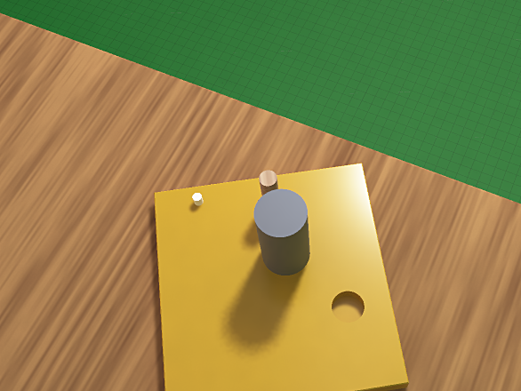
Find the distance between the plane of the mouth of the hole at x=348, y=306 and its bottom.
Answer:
0.8cm
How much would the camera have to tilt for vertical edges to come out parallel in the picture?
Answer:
62°
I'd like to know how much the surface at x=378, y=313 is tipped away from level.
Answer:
0°
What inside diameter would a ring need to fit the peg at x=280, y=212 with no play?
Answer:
2.8cm
